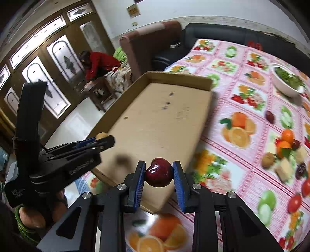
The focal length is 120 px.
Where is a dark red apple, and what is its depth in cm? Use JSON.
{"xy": [158, 172], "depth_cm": 10.8}
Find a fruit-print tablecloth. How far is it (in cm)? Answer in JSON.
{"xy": [241, 100], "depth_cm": 23.7}
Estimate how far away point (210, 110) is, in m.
0.25
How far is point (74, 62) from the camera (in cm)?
191.2
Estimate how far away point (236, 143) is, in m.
0.19
